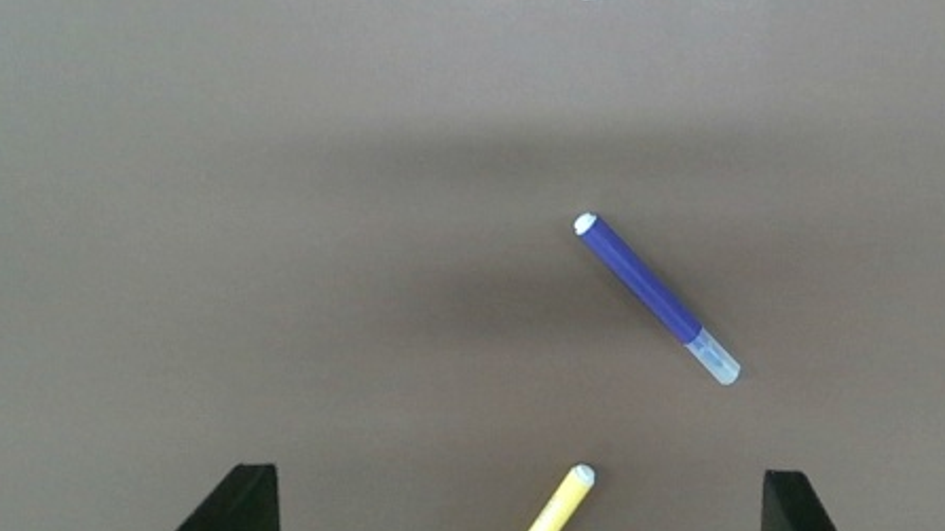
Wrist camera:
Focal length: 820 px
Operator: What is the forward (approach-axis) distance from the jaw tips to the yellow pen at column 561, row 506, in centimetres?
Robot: About 32.2 centimetres, forward only.
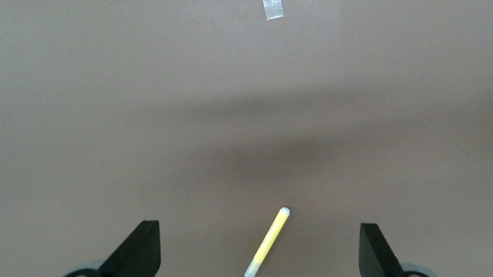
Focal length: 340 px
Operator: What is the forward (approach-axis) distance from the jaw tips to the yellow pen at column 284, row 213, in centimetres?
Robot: About 33.7 centimetres, forward only.
